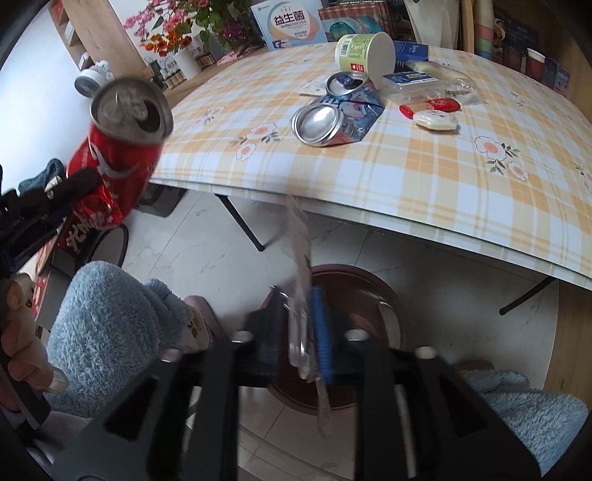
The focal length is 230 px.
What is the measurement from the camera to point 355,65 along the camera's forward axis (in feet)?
0.709

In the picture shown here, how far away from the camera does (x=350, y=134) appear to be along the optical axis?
19.8 centimetres

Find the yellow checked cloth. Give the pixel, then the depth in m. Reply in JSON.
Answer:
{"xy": [407, 185], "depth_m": 0.166}

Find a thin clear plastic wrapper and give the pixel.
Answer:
(300, 241)

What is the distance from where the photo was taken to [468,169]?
152 mm

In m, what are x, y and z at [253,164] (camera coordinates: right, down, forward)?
(-0.046, -0.078, 0.235)

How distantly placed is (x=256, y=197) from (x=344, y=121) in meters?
0.122

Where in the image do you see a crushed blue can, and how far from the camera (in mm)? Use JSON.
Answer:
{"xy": [333, 118], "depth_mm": 196}

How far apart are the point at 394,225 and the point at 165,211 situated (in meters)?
1.151

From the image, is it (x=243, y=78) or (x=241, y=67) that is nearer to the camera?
(x=243, y=78)

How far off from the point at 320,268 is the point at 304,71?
14.99 inches

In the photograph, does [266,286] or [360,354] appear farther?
[266,286]

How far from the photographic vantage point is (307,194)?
0.666 feet

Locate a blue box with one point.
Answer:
[417,50]

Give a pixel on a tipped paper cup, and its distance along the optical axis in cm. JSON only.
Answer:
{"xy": [365, 52], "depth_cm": 19.3}

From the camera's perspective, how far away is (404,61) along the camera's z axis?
22.8 cm

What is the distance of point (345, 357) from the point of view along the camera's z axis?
6.9cm

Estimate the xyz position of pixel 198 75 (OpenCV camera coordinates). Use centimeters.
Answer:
(-53.6, -88.7, 93.3)

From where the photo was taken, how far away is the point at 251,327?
82 millimetres

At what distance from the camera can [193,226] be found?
3.109 ft

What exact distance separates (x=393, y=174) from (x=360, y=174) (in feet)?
0.094

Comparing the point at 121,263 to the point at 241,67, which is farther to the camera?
the point at 121,263
